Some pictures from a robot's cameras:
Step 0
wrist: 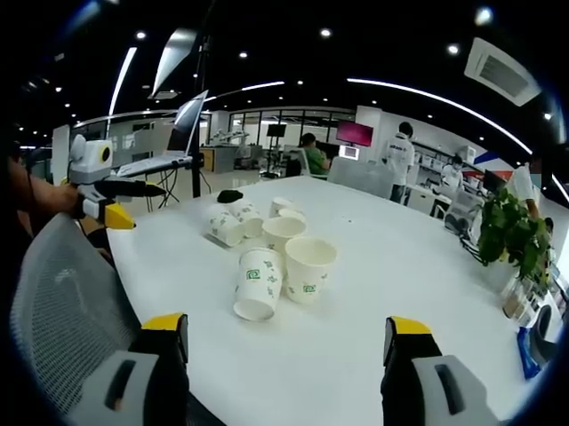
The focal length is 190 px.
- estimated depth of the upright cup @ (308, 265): 22.8 cm.
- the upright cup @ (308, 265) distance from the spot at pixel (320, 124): 579.9 cm.
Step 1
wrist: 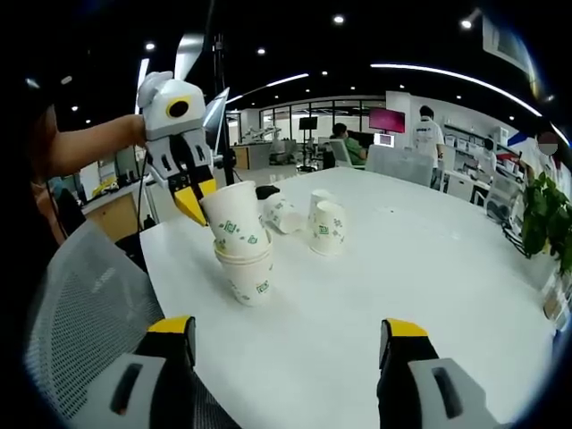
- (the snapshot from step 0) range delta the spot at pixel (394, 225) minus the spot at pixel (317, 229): 11.6 cm.
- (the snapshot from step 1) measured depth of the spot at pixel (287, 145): 505.7 cm.
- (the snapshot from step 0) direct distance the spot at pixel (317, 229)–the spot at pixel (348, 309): 28.3 cm.
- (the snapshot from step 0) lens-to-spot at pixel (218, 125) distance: 498.8 cm.
